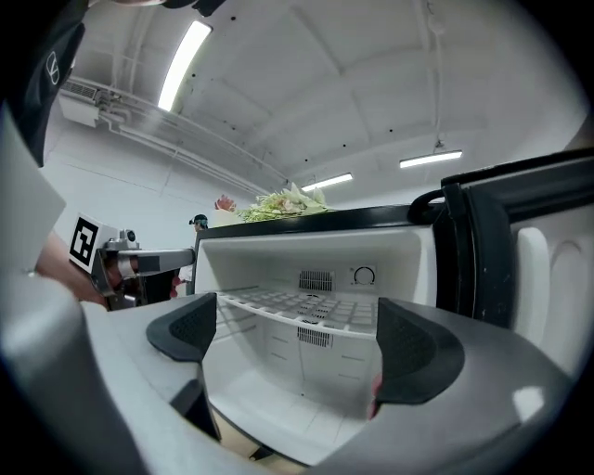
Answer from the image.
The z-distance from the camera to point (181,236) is 233.9 cm.
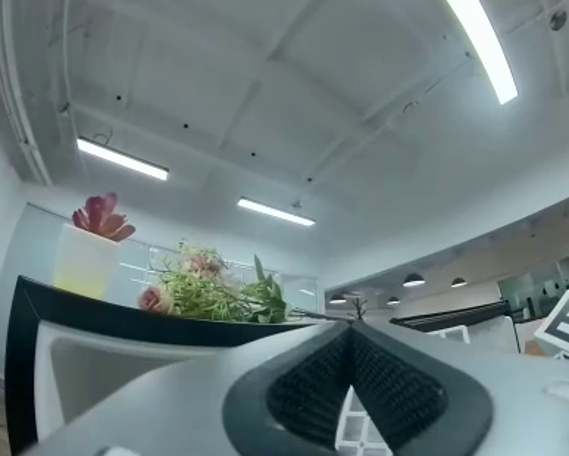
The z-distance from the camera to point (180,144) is 356.4 cm.
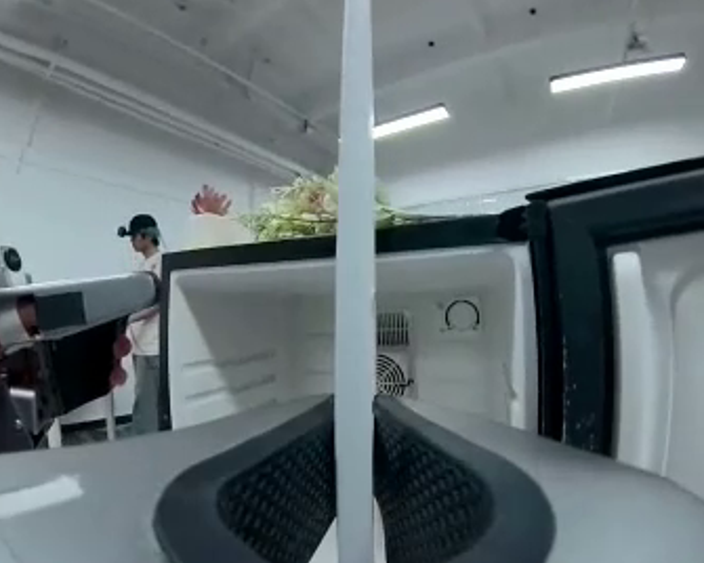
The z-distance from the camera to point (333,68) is 340.1 cm.
